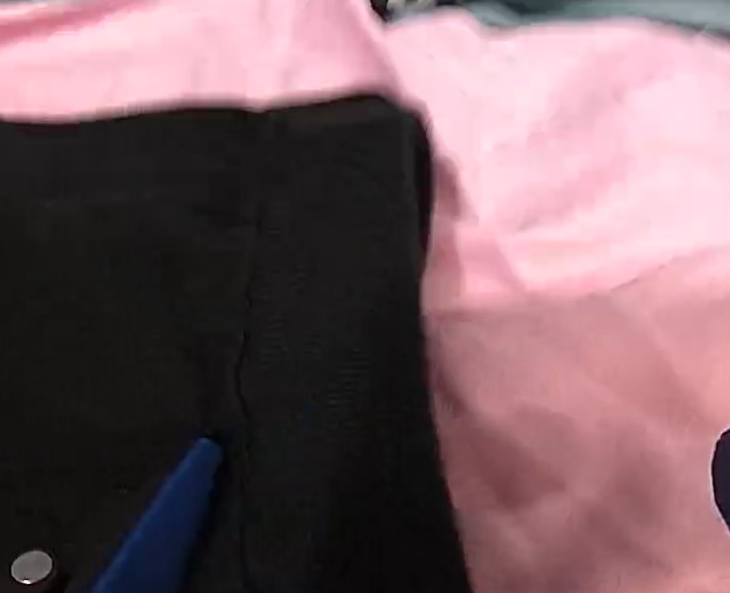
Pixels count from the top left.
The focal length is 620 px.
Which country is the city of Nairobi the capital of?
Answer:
Nairobi is the capital of Kenya.
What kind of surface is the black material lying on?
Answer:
It seems to be lying on soft, slightly wrinkled pink fabric.
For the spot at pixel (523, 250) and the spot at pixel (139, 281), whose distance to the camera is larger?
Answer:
spot at pixel (523, 250)
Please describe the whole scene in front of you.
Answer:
Black cloth with a vertical seam fills much of the left side, and pink cloth lies behind it and to the right, lighter at the top and duskier lower down. A blue pointed tip, probably part of my gripper, and a small round silvery piece are near the bottom left. A strip of greyish-green shows along the top edge, and something dark pokes in at the right edge.
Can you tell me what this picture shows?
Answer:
It's a close-up of a piece of black fabric with a seam lying against pink fabric, with a pointed blue gripper tip reaching in from the bottom.
